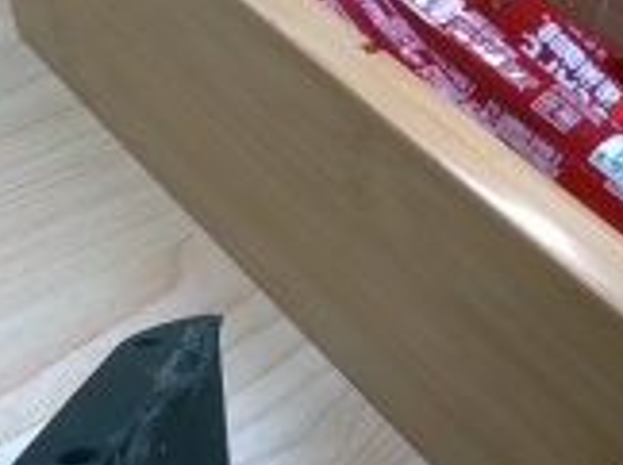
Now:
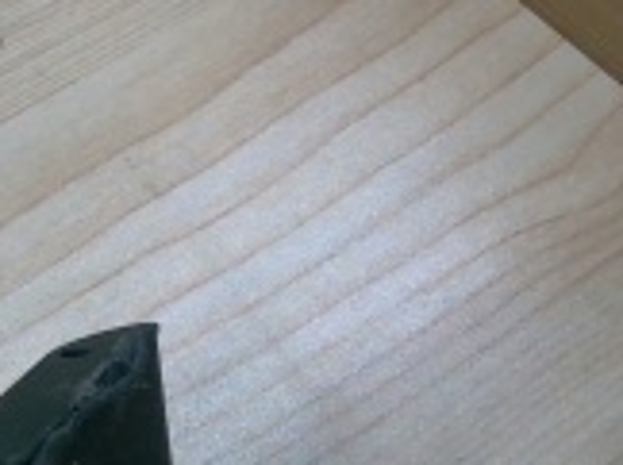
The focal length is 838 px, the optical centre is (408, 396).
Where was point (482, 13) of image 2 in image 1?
[252, 318]
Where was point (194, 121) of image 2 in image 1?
[21, 391]
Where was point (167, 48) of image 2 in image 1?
[7, 331]
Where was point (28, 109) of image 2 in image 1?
out of view
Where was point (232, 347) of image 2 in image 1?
out of view
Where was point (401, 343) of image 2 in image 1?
out of view
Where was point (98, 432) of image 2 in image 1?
on the gripper
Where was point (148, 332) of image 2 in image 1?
on the gripper
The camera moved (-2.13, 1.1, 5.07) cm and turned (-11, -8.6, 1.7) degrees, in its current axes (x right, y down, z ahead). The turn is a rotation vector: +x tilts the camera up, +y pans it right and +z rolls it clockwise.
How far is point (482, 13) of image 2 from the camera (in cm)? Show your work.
Same point in image 1: (252, 318)
Lens distortion: small
Corrected for the turn = (252, 318) rotated by (11, 8.6, -1.7) degrees = (372, 156)
Disparity in y = 156 - 13 = 143 px
Pixels from centre = 156 - 396 = -240 px
Depth = (focal length * move down - pixels from centre * move ahead) / disparity = (838 * 1.1 - (-240) * 5.07) / 143 = (921.8 - (-1216.8)) / 143 = 2138.6 / 143 = 15.0 cm
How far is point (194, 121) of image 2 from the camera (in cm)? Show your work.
Same point in image 1: (21, 391)
Lens distortion: small
Corrected for the turn = (21, 391) rotated by (11, 8.6, -1.7) degrees = (157, 242)
Disparity in y = 242 - 121 = 121 px
Pixels from centre = 242 - 396 = -154 px
Depth = (focal length * move down - pixels from centre * move ahead) / disparity = (838 * 1.1 - (-154) * 5.07) / 121 = (921.8 - (-780.78)) / 121 = 1702.58 / 121 = 14.1 cm
